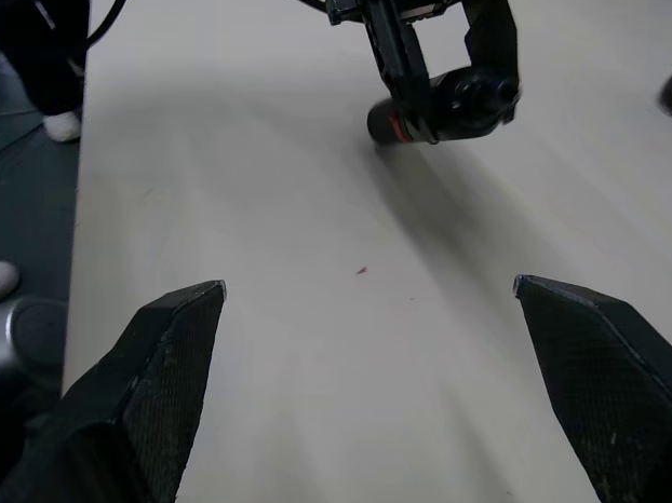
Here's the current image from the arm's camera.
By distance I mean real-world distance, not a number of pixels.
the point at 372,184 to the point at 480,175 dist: 8.4 cm.
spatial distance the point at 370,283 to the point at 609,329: 18.5 cm.
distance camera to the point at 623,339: 6.8 cm.
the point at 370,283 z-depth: 25.4 cm.
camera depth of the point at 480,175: 32.1 cm.
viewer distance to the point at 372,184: 30.6 cm.
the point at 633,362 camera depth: 6.5 cm.
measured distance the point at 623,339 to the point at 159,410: 7.5 cm.
